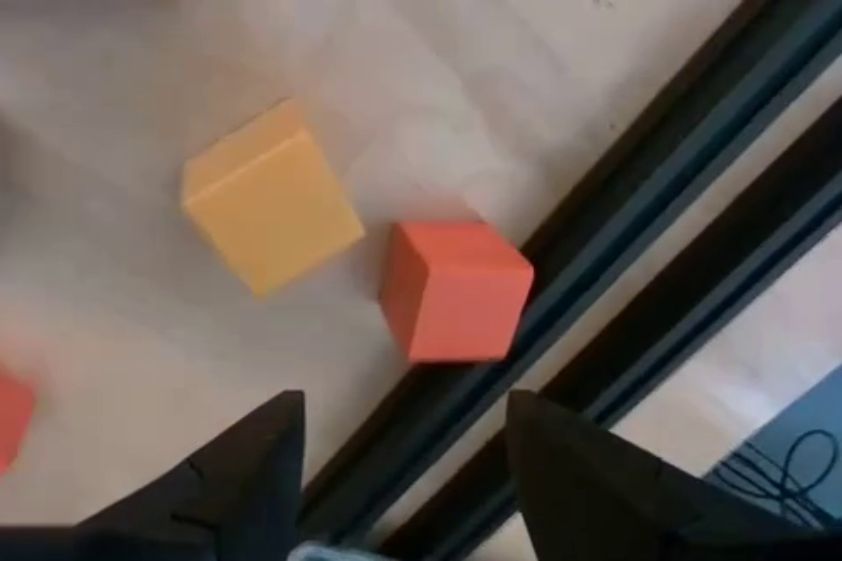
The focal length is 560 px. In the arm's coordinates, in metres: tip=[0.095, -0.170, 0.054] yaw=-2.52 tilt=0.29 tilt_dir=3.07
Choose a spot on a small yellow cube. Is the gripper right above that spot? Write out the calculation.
Small yellow cube: at (267, 206)
Where the gripper would land: (335, 260)
Gap right in the image ~ -0.021 m
Gap up in the image ~ 0.030 m
Image right, in the arm's axes = (cos(yaw), sin(yaw)) = (cos(-2.52), sin(-2.52)) = (-0.813, -0.582)
Image up, in the arm's axes = (-sin(yaw), cos(yaw)) = (0.582, -0.813)
Move = gap right * image right + gap up * image up = -0.021 * (-0.813, -0.582) + 0.030 * (0.582, -0.813) = (0.035, -0.012) m
Goal = tip + move = (0.095, -0.170) + (0.035, -0.012) = (0.130, -0.182) m
Length of the move = sqrt(0.035**2 + (-0.012)**2) = 0.037 m
Lined up (within 0.02 m)? 0.037 >= 0.02, so no
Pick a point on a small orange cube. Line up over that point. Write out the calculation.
Small orange cube: at (459, 276)
Where the gripper would land: (335, 260)
Gap right in the image ~ 0.028 m
Gap up in the image ~ 0.006 m (measured parallel to the ground, though from here the point appears below the landing spot)
Image right, in the arm's axes = (cos(yaw), sin(yaw)) = (cos(-2.52), sin(-2.52)) = (-0.813, -0.582)
Image up, in the arm's axes = (-sin(yaw), cos(yaw)) = (0.582, -0.813)
Move = gap right * image right + gap up * image up = 0.028 * (-0.813, -0.582) + 0.006 * (0.582, -0.813) = (-0.019, -0.021) m
Goal = tip + move = (0.095, -0.170) + (-0.019, -0.021) = (0.076, -0.191) m
Length of the move = sqrt((-0.019)**2 + (-0.021)**2) = 0.028 m
Lined up before moving (within 0.02 m)? 0.028 >= 0.02, so no
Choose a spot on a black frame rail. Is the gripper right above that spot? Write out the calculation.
Black frame rail: at (778, 40)
Where the gripper would land: (335, 260)
Gap right in the image ~ 0.115 m
Gap up in the image ~ 0.059 m
Image right, in the arm's axes = (cos(yaw), sin(yaw)) = (cos(-2.52), sin(-2.52)) = (-0.813, -0.582)
Image up, in the arm's axes = (-sin(yaw), cos(yaw)) = (0.582, -0.813)
Move = gap right * image right + gap up * image up = 0.115 * (-0.813, -0.582) + 0.059 * (0.582, -0.813) = (-0.059, -0.115) m
Goal = tip + move = (0.095, -0.170) + (-0.059, -0.115) = (0.036, -0.285) m
Length of the move = sqrt((-0.059)**2 + (-0.115)**2) = 0.129 m
Lined up (within 0.02 m)? 0.129 >= 0.02, so no
